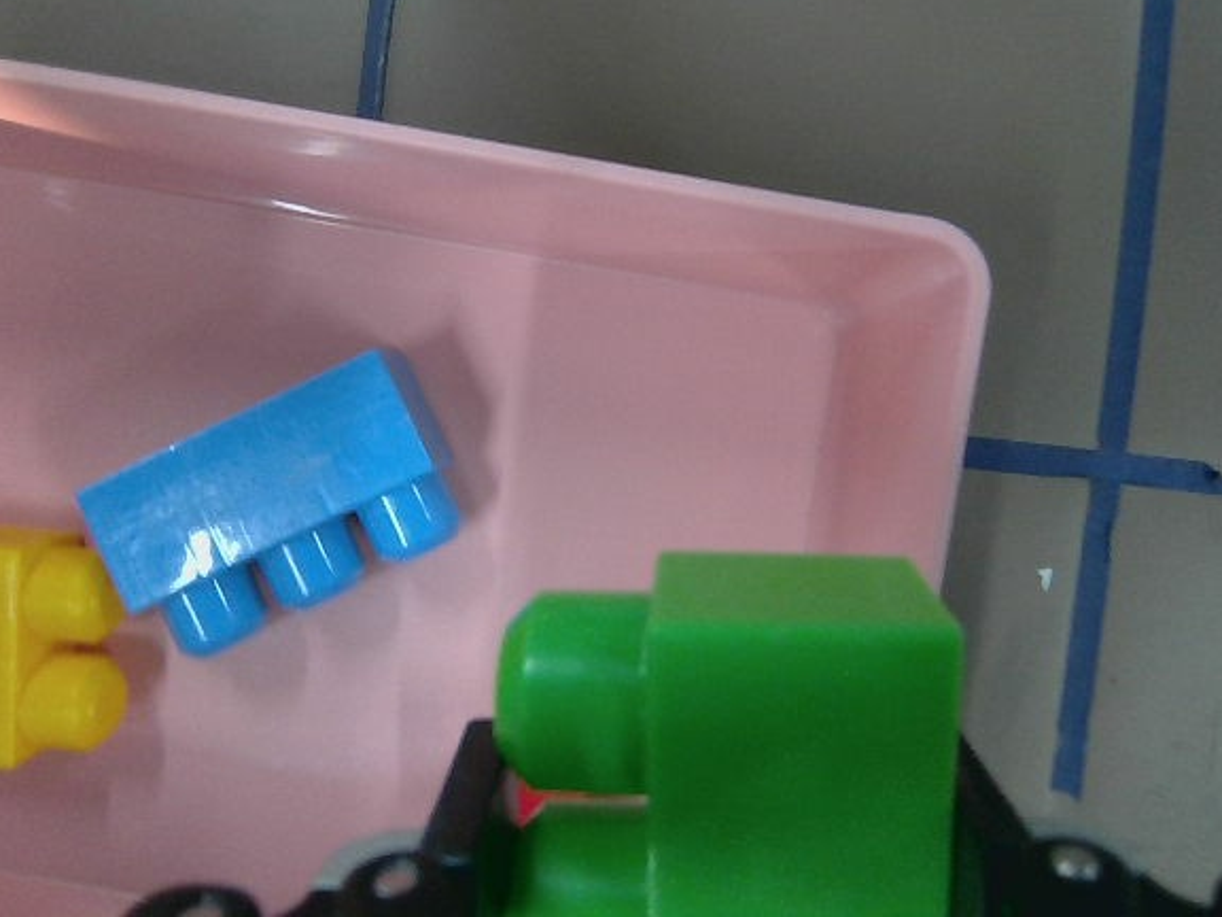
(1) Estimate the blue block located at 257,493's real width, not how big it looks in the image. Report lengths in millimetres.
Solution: Something like 57 millimetres.
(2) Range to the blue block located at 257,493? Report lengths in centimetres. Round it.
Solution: The blue block located at 257,493 sits about 27 centimetres away.
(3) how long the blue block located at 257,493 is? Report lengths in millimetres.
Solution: It's 97 millimetres long.
